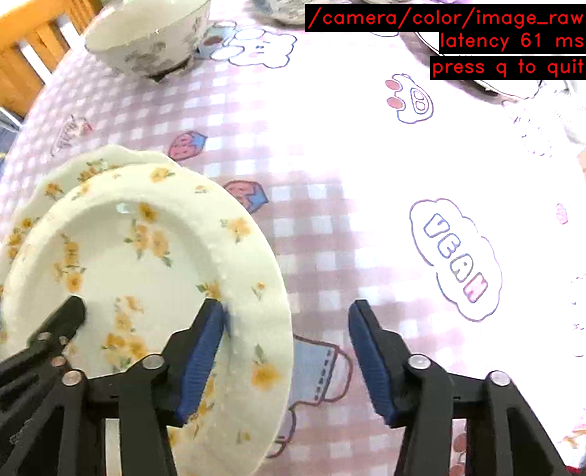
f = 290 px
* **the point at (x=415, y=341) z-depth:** 6.3 inches
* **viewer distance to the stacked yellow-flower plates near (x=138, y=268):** 5.2 inches
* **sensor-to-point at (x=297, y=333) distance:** 6.4 inches
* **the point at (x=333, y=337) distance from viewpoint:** 6.3 inches
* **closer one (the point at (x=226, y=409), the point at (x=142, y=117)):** the point at (x=226, y=409)
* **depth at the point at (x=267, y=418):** 3.8 inches
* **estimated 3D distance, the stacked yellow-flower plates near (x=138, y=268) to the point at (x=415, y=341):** 6.5 inches
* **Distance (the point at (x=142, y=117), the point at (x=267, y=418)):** 9.7 inches
